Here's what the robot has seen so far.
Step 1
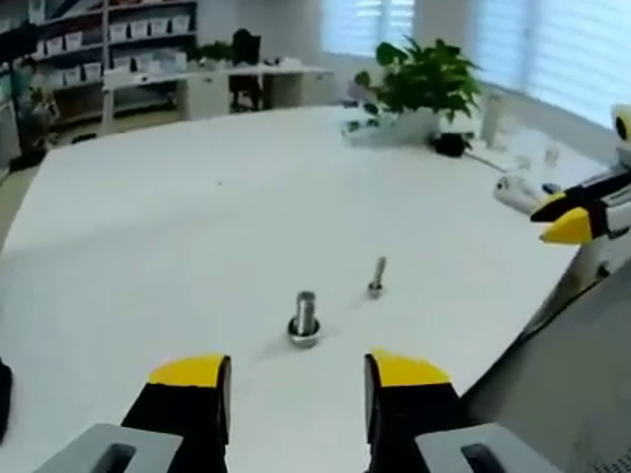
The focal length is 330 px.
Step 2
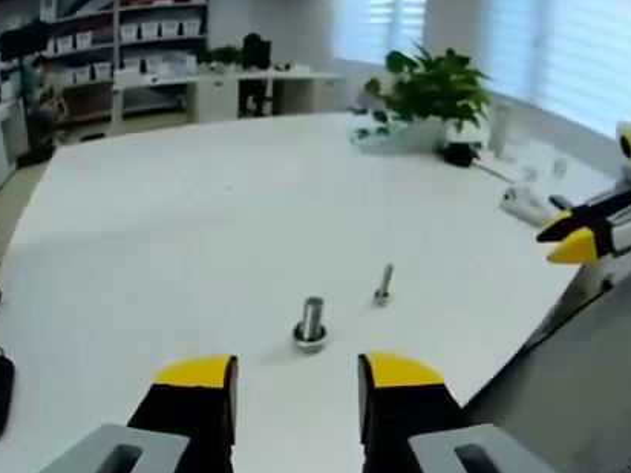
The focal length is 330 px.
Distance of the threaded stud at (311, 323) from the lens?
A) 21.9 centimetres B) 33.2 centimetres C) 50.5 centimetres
B
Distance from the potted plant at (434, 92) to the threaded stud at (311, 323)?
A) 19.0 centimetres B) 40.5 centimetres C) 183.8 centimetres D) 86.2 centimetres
D
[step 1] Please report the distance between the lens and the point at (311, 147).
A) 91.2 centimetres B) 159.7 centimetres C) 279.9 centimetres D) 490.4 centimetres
A
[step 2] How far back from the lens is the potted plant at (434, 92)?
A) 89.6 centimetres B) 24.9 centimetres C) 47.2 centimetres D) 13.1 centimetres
A
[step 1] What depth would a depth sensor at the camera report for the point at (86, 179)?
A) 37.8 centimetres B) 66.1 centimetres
B
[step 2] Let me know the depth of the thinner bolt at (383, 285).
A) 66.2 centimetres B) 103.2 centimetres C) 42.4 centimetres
C
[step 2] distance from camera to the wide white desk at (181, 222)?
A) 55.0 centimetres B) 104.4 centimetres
A
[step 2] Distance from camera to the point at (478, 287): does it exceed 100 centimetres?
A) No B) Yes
A
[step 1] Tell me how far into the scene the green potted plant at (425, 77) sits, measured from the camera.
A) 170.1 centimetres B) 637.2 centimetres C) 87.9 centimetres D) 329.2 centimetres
C
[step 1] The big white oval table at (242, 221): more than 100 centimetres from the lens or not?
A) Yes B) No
B
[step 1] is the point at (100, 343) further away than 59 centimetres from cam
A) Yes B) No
B
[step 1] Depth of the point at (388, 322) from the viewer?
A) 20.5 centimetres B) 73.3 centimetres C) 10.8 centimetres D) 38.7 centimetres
D
